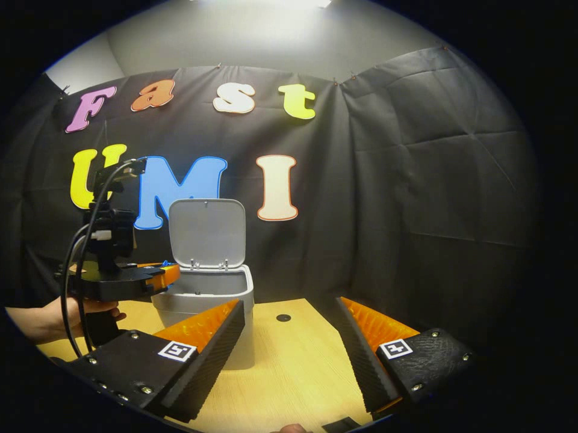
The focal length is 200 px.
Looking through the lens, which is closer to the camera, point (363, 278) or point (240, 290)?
point (240, 290)

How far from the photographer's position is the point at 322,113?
2.755ft

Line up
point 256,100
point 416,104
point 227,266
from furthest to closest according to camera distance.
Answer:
point 256,100, point 416,104, point 227,266

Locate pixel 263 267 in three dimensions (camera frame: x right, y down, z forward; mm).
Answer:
(-103, 235, 743)

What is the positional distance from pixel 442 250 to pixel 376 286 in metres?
0.339

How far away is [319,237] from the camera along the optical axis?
81.0 cm

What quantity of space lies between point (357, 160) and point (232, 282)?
783 mm

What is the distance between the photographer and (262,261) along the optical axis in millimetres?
742

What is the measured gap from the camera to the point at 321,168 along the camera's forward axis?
823mm

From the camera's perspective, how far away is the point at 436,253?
52.8cm

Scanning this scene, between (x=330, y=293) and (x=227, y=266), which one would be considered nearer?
(x=227, y=266)

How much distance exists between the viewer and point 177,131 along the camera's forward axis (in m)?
0.607

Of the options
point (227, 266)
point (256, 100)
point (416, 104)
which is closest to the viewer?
point (227, 266)

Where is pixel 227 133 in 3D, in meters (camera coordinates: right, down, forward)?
(-0.249, -0.387, 0.686)

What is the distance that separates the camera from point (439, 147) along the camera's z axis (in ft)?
1.668

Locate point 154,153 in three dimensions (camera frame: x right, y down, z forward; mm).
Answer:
(-526, -286, 574)

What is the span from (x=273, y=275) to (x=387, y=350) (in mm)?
737

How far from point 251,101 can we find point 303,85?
1.110 feet

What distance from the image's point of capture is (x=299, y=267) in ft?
2.617

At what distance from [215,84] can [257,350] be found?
3.975ft

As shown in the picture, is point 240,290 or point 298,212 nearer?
point 240,290

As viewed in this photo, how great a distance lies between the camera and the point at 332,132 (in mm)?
844

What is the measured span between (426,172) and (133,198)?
1109 mm
